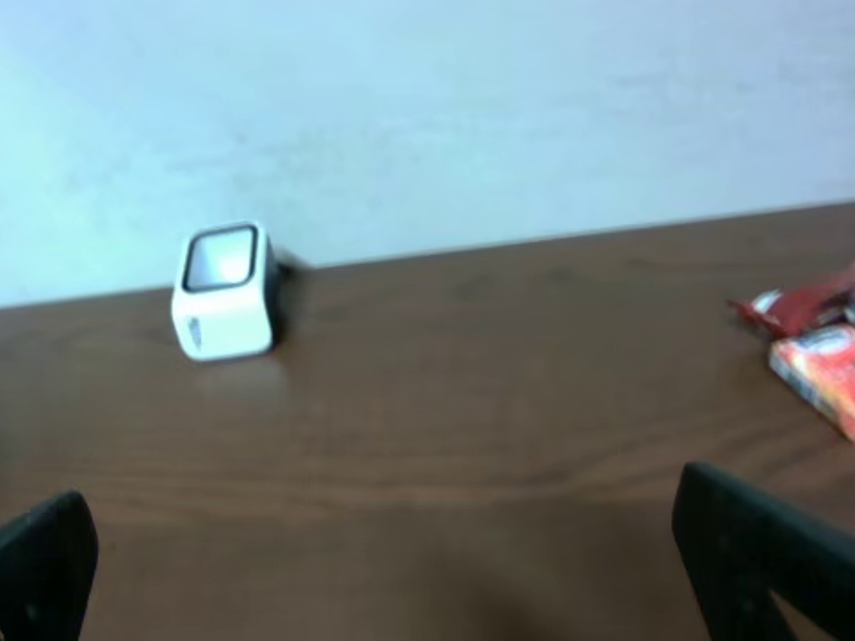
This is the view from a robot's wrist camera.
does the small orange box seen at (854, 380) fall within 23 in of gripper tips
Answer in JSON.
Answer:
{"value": true}
